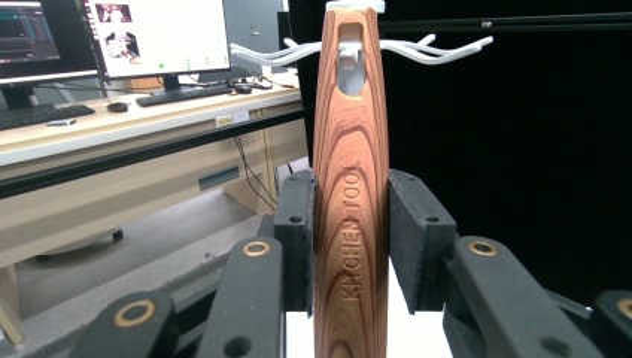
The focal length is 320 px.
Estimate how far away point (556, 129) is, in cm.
88.8
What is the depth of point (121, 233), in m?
1.810
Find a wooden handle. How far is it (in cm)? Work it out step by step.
Position in the image: (349, 127)
Opposite edges: (318, 183), (386, 183)
Size in the image = 386 - 318 = 68 px
True size ≈ 2.1 cm
Depth = focal length × true size / size in the image = 320 × 2.1 / 68 = 9.9 cm
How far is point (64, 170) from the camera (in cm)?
88.2
